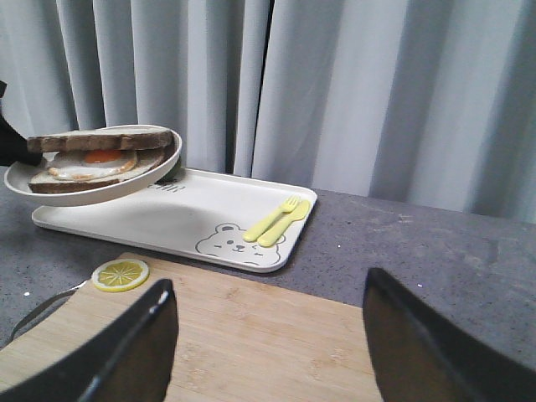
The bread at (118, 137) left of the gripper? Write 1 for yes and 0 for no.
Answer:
1
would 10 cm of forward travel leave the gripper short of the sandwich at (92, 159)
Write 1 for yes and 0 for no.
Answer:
1
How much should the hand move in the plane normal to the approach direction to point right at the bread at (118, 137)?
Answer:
The alignment correction needed for the bread at (118, 137) in gripper coordinates is 16.3 cm to the left and 3.1 cm down.
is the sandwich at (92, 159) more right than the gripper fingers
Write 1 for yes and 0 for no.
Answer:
0
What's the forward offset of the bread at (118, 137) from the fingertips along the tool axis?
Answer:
Roughly 33.6 cm.
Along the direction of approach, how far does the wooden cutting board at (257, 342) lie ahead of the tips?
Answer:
Approx. 20.7 cm.
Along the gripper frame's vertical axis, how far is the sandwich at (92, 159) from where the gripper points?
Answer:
The TCP, moving up or down in the gripper's own frame to center on the sandwich at (92, 159), needs to go 5.6 cm down.
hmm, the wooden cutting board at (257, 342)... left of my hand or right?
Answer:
For the wooden cutting board at (257, 342), it's left.
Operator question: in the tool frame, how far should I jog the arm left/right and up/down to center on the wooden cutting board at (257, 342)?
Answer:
Move the gripper 1.2 cm to the left and 19.1 cm down.
